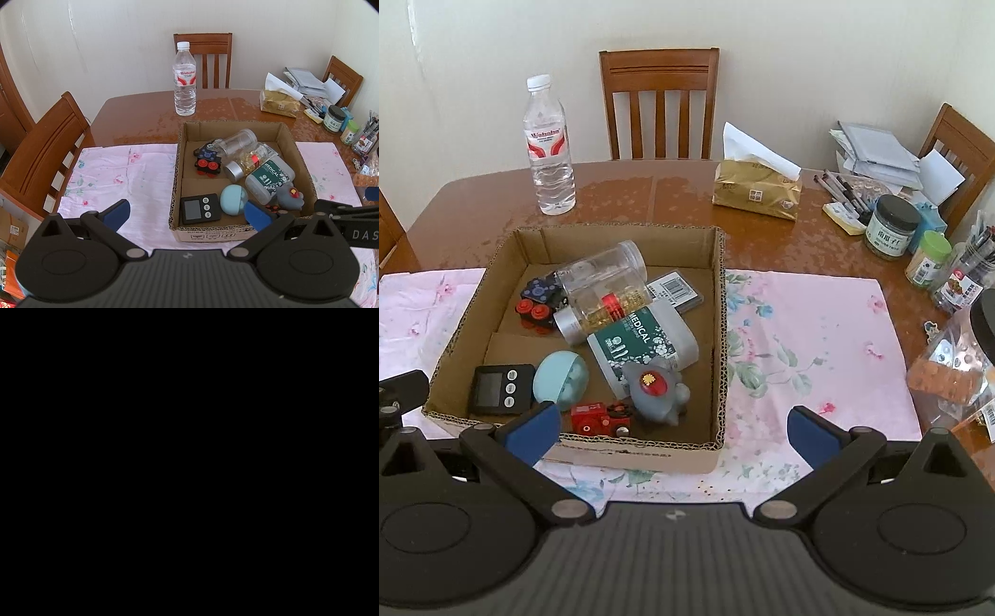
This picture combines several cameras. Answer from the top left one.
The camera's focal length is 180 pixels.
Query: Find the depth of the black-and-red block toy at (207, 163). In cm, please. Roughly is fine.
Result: 35 centimeters
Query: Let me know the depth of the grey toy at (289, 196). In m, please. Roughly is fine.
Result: 0.25 meters
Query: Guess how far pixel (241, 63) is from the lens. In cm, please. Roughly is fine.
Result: 113 centimeters
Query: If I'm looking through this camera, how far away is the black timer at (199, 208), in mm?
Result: 304 millimeters
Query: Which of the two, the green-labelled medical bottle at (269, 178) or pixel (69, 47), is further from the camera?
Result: pixel (69, 47)
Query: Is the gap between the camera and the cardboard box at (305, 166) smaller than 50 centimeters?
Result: yes
